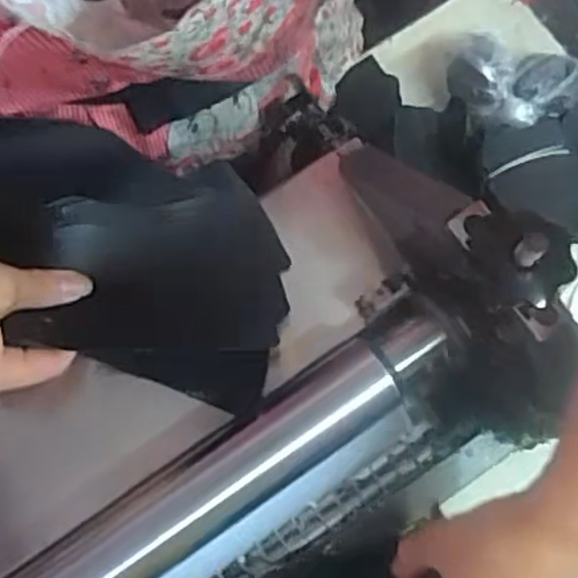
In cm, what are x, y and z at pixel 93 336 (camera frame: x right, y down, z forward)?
(-10.6, 2.6, 43.5)

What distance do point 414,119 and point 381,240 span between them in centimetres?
21.7

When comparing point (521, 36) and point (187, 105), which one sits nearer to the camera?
point (187, 105)

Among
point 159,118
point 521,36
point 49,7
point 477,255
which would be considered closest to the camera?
point 49,7

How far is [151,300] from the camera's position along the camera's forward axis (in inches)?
17.76

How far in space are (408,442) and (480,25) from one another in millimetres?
430

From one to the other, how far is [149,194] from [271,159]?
0.466 ft

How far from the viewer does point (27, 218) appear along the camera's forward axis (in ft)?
1.39

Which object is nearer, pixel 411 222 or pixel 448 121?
pixel 411 222

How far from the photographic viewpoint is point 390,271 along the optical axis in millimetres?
460

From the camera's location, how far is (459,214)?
374mm

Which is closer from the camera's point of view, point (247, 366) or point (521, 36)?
point (247, 366)

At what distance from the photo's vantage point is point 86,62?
0.40 metres

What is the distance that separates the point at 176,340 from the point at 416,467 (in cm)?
15.9

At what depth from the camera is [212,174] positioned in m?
0.46

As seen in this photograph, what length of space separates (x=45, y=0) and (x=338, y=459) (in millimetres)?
291

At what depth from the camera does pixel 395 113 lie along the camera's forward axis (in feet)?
2.12

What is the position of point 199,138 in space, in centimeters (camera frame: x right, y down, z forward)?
(-5.7, -9.6, 50.8)

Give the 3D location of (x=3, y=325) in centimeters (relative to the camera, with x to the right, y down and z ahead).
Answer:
(-14.2, 1.8, 39.8)

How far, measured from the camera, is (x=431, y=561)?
1.304 ft

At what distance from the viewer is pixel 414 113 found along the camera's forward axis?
0.65 m

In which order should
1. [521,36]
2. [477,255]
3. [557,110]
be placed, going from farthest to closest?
[521,36]
[557,110]
[477,255]

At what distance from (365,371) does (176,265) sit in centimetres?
12.6
